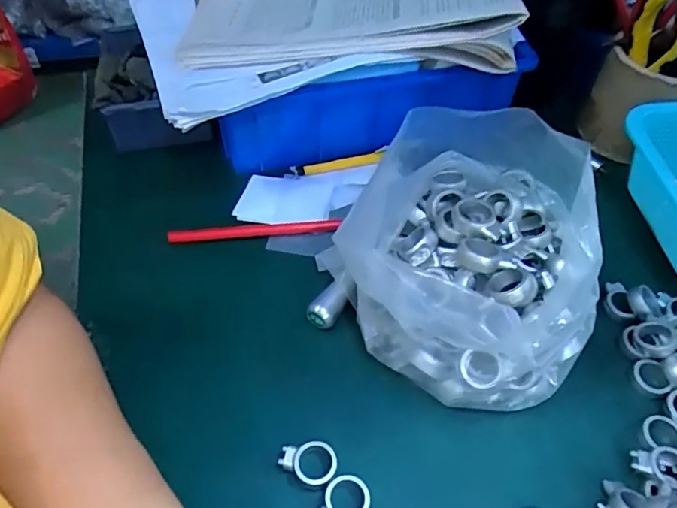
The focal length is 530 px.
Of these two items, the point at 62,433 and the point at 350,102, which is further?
the point at 350,102

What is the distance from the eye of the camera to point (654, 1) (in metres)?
0.404

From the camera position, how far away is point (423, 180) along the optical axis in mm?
364

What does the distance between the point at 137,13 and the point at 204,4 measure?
0.066 m

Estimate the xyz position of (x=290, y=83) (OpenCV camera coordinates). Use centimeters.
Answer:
(-3.7, -13.2, 40.8)

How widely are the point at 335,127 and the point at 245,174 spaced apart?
0.302ft

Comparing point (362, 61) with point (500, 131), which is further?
point (362, 61)

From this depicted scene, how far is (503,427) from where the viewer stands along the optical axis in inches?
13.25

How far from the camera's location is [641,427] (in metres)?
0.336

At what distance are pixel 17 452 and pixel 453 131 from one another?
12.41 inches

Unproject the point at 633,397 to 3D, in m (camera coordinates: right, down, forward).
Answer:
(0.195, 0.095, 0.351)

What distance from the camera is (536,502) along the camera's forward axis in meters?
0.306

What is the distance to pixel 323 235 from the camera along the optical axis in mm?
434

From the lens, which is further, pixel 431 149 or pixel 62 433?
pixel 431 149

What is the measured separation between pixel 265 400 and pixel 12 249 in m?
0.173

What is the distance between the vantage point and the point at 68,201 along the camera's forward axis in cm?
158.6

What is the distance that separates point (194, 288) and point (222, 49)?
0.200m

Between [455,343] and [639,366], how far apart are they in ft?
0.480

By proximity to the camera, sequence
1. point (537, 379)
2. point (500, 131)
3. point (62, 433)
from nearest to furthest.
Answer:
1. point (62, 433)
2. point (537, 379)
3. point (500, 131)

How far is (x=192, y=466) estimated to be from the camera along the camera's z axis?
12.73 inches

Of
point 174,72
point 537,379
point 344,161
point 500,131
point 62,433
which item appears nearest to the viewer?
point 62,433

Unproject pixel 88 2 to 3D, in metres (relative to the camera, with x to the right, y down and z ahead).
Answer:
(-1.104, -1.110, 2.341)

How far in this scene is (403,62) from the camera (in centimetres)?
43.2
